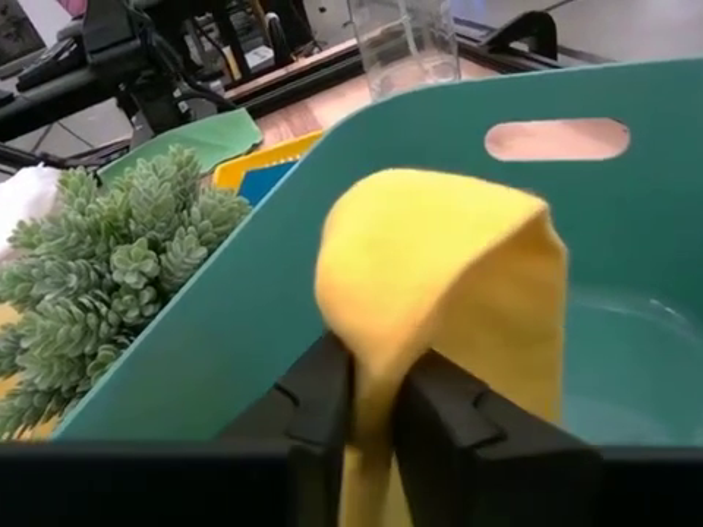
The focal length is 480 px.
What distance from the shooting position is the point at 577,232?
242 millimetres

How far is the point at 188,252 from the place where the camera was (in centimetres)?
18.4

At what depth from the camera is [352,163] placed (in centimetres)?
23.5

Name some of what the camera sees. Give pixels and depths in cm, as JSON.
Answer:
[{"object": "teal basket", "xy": [674, 251], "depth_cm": 21.9}, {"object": "yellow cloth", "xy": [448, 278], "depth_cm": 8.7}]

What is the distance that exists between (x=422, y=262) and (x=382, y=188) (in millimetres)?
27

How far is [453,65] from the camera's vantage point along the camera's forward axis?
406mm

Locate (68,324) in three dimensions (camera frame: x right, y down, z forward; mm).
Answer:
(-102, 22, 165)

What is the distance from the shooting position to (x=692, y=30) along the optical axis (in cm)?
239.3

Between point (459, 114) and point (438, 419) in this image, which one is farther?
point (459, 114)

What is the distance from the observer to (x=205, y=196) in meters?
0.203

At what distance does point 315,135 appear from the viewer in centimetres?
38.9

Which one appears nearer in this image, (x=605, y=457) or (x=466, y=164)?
(x=605, y=457)

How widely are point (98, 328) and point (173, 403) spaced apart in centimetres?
4.4

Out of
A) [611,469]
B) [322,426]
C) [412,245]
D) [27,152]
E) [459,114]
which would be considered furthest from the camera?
[27,152]

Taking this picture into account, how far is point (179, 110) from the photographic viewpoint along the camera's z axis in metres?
0.606

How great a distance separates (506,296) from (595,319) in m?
0.161

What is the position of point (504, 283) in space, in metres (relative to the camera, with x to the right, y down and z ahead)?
(0.034, 0.004, 0.110)

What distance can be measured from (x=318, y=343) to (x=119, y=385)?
8.2 cm
